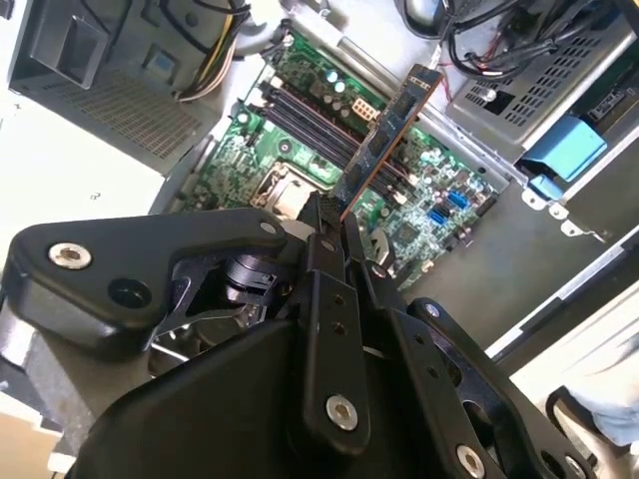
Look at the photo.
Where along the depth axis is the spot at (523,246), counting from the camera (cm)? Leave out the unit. 32.1
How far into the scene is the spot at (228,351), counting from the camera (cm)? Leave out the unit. 7.3
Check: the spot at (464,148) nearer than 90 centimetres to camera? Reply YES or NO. YES.
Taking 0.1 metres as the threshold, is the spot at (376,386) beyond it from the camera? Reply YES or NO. NO.
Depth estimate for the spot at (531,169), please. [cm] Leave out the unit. 22.5
